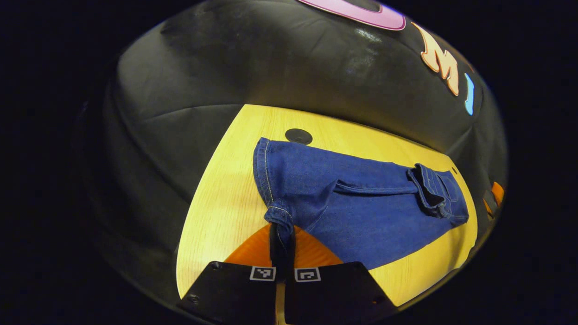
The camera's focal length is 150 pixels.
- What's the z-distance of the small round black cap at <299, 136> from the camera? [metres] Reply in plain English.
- I'd say 0.290 metres.
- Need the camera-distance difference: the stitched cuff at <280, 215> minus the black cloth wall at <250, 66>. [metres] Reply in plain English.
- Just about -0.113 metres.
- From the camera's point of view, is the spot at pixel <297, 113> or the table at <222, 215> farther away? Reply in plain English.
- The spot at pixel <297, 113> is more distant.
